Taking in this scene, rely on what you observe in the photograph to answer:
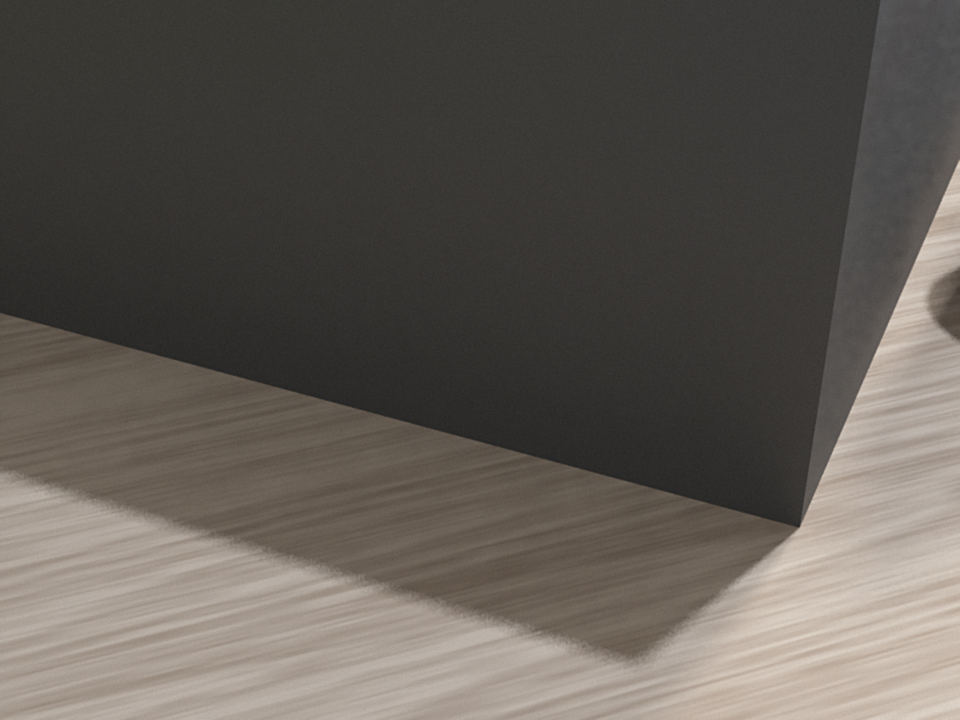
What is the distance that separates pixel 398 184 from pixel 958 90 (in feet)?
0.868

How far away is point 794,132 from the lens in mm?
512

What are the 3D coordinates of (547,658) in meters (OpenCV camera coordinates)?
(0.020, 0.087, 0.532)

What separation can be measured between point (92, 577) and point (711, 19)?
24.9 centimetres

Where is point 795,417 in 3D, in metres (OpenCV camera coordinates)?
(0.097, 0.018, 0.562)

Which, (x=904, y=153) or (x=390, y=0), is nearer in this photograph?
(x=390, y=0)

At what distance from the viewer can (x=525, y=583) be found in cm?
55.9

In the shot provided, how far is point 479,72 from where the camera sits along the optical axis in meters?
0.542

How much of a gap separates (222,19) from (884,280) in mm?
246

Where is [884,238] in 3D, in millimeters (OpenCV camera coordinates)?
(136, -41, 611)

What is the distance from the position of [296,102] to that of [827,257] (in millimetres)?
173

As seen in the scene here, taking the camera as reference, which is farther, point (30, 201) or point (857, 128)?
point (30, 201)

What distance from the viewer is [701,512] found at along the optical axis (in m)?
0.589

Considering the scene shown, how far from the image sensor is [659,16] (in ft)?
1.671

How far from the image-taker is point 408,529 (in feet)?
1.900

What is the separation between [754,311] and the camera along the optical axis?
1.797 feet

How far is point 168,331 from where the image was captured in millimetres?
649

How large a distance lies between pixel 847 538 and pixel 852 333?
2.62 inches

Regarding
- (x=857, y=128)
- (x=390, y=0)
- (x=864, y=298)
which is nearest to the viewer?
(x=857, y=128)

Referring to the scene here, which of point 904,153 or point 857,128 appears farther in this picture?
point 904,153

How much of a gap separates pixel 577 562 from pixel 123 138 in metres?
0.207

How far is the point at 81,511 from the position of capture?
1.914 ft

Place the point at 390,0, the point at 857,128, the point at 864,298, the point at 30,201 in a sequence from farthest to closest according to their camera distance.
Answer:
the point at 30,201
the point at 864,298
the point at 390,0
the point at 857,128
